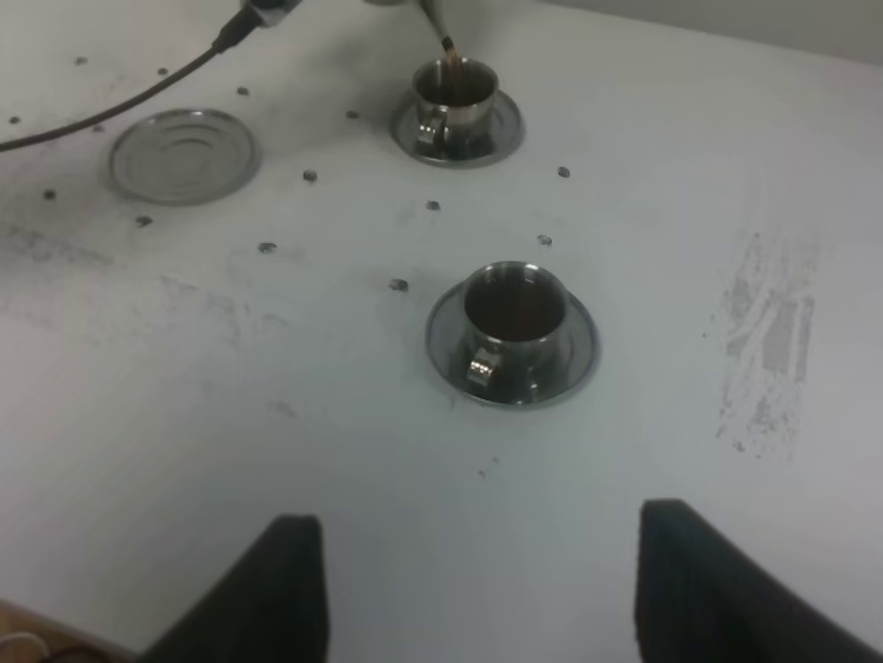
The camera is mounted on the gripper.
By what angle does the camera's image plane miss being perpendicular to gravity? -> 41°.
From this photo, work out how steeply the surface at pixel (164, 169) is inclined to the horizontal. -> 0°.
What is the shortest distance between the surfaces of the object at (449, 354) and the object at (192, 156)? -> 17 cm.
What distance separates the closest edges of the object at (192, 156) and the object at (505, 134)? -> 9 cm.
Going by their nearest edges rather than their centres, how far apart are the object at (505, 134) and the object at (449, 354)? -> 12 cm.
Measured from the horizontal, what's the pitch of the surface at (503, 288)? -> 14°.
